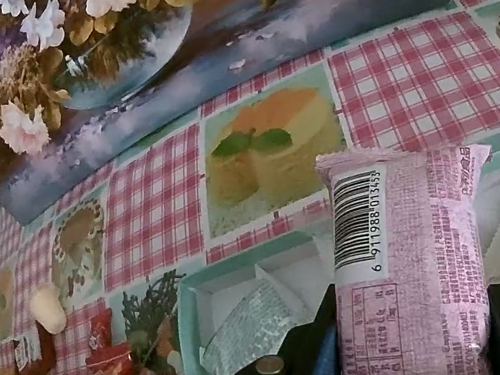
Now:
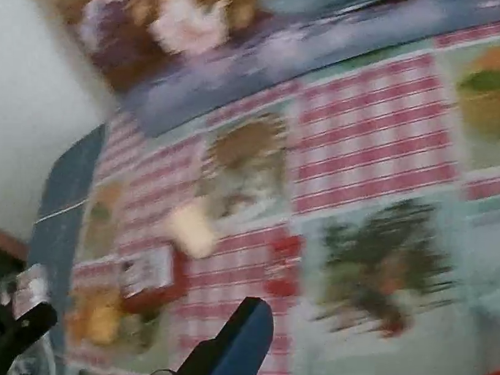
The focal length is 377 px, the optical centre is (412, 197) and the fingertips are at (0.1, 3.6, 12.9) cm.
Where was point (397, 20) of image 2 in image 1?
[167, 98]
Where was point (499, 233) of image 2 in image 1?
[227, 297]
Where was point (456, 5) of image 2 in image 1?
[212, 72]
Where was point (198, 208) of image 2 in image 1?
[50, 291]
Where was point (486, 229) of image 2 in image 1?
[218, 295]
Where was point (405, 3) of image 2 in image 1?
[169, 81]
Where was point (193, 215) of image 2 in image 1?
[46, 299]
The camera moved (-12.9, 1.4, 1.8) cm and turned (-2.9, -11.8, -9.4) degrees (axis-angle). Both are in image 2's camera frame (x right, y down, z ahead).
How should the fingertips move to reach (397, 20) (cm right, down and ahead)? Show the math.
Same point in image 1: (167, 98)
Lens distortion: too large to triangulate
Estimated depth ≈ 29.2 cm
Right of the camera ≈ -1.3 cm
Down from the camera ≈ -14.9 cm
Offset = (right, down, depth) - fingertips = (-1.3, -14.9, 29.2) - (0.1, 3.6, 12.9) = (-1.4, -18.5, 16.3) cm
Would closing now pinch that exact spot? no
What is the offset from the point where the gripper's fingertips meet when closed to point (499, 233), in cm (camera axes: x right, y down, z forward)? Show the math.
Same point in image 1: (227, 297)
Lens distortion: too large to triangulate
Estimated depth ≈ 20.9 cm
Right of the camera = (x - centre x) · depth / focal length = (499 - 412) · 20.9 / 377 = 4.8 cm
Down from the camera = (y - centre y) · depth / focal length = (233 - 197) · 20.9 / 377 = 2.0 cm
Offset = (right, down, depth) - fingertips = (4.8, 2.0, 20.9) - (0.1, 3.6, 12.9) = (4.7, -1.6, 8.0) cm
Would closing now pinch that exact spot? no
